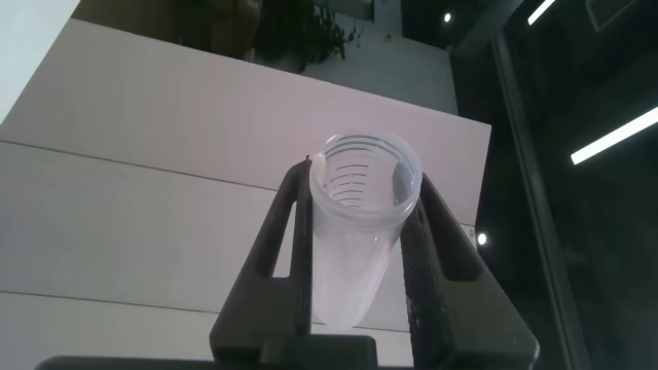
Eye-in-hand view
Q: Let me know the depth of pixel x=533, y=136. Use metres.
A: 3.685 metres
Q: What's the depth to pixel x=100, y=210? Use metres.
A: 0.932 metres
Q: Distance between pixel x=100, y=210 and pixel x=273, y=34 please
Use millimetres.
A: 3309 millimetres
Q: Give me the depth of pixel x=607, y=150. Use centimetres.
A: 299.7 centimetres
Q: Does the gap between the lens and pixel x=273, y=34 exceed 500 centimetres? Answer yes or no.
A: no
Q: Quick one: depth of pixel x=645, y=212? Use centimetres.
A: 267.2 centimetres
